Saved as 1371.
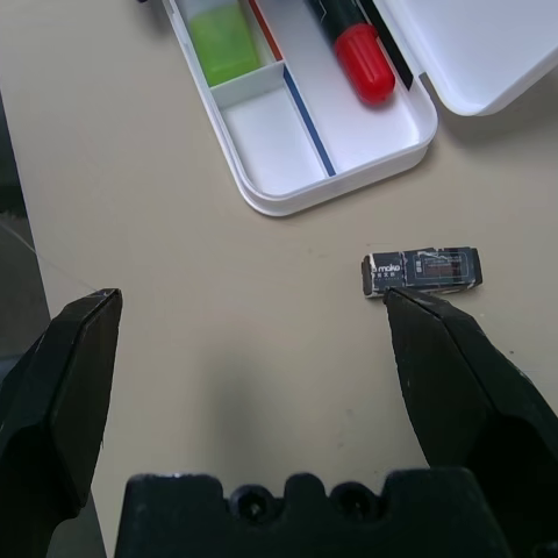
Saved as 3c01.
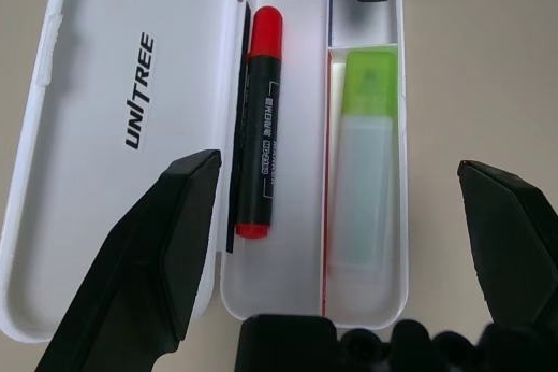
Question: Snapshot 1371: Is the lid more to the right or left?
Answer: right

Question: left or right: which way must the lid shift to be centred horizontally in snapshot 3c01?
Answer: right

